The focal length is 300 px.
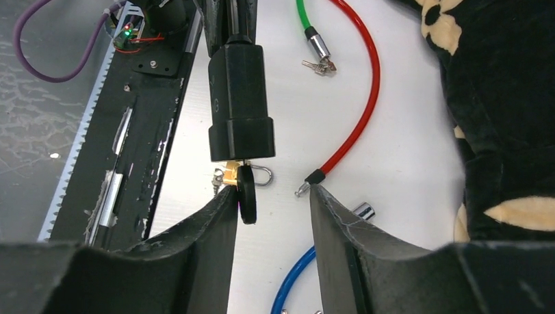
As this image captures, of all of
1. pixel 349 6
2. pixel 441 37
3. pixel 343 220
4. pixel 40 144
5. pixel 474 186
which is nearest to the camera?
pixel 343 220

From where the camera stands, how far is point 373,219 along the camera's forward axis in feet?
1.310

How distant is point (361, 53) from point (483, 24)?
0.166 metres

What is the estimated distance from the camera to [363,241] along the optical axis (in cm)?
7.9

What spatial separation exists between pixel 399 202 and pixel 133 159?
14.68 inches

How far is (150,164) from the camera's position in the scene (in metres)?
0.406

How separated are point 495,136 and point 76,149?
0.552 meters

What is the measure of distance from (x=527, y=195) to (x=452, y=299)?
0.374 metres

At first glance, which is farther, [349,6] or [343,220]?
[349,6]

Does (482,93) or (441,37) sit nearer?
(482,93)

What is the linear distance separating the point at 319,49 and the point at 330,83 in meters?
0.056

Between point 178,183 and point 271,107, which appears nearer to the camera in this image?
point 178,183

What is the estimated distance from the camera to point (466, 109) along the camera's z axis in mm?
394

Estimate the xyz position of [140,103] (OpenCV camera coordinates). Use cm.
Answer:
(-20.1, -7.8, 43.2)

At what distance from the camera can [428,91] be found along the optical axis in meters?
0.469

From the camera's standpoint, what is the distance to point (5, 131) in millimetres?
407

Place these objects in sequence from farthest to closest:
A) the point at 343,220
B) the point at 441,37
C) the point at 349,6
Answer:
1. the point at 349,6
2. the point at 441,37
3. the point at 343,220

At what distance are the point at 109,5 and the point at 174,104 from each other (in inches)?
8.75

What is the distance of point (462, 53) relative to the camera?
1.344ft

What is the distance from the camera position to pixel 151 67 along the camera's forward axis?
17.50 inches

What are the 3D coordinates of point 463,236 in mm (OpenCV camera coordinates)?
(240, 102, 378)

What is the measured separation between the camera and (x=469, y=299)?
31 mm

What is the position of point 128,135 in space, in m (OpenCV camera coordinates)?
(-0.211, -0.030, 0.416)
